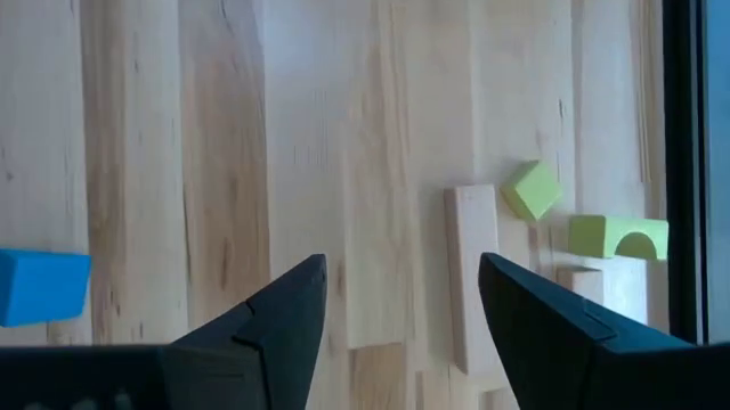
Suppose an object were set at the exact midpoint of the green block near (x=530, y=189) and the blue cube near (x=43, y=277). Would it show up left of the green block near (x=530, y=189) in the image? yes
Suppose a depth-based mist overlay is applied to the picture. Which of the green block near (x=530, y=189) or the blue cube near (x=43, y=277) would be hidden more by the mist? the green block
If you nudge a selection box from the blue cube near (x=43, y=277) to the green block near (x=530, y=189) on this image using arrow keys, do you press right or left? right
